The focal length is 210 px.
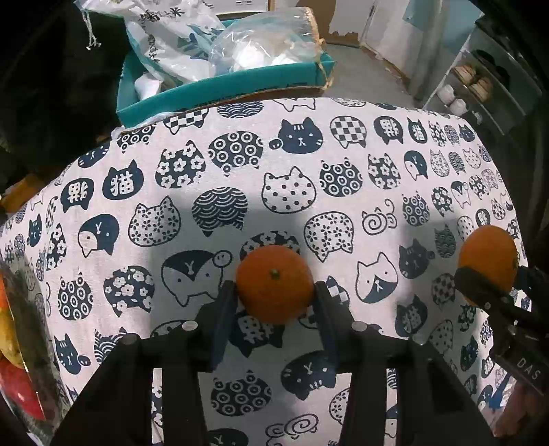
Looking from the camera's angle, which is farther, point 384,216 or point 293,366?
point 384,216

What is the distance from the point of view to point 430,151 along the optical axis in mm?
189

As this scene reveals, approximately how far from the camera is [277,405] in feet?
0.360

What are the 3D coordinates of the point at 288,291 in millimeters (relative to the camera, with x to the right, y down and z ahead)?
(8, 30, 103)

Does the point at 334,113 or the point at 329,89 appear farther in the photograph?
the point at 329,89

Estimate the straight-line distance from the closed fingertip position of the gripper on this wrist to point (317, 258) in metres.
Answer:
0.041

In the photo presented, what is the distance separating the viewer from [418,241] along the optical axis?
0.163 metres

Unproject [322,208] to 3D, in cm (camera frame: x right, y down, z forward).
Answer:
(3.8, -1.8, 15.9)

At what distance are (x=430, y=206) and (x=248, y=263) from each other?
7.65 inches

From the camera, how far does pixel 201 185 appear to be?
5.84 inches

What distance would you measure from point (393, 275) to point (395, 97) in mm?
1197

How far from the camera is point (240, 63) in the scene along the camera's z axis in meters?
0.244

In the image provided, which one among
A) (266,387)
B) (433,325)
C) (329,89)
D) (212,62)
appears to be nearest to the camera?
(266,387)

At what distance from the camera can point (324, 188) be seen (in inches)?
6.39

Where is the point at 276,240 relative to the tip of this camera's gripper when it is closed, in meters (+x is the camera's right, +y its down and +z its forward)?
(0.003, -0.028, 0.018)

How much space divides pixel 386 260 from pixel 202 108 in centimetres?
29.4

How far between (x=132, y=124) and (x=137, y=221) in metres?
0.196

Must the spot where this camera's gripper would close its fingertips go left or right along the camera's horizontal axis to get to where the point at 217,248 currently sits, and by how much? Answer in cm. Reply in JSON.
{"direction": "left", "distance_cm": 3.7}

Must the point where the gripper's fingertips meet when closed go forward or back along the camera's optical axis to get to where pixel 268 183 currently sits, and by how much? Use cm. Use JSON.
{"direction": "forward", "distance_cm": 2.7}

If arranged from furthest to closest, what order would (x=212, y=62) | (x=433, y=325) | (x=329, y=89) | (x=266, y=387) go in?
(x=329, y=89), (x=212, y=62), (x=433, y=325), (x=266, y=387)

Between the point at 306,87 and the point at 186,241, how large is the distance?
0.309 meters

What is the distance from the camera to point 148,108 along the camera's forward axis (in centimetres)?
21.3

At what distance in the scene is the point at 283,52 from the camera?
0.837 ft

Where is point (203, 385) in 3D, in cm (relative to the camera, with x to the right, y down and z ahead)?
(-4.7, 10.3, 10.8)

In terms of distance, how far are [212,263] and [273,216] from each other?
0.055 metres

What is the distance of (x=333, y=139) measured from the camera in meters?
0.170
